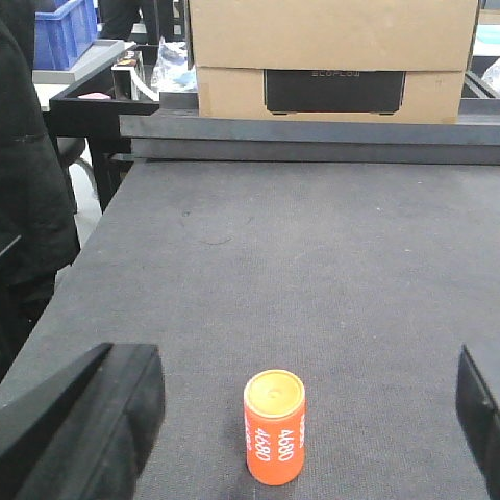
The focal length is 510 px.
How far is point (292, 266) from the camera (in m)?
0.641
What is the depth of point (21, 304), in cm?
99.8
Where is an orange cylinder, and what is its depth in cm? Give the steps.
Location: (274, 396)
Edges: (245, 427), (304, 427)
Apparent size = 304 - 245 = 59 px
Actual size ≈ 4.3 cm
Depth = focal length · actual size / apparent size = 510 · 4.3 / 59 = 37.2 cm
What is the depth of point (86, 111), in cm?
121.4
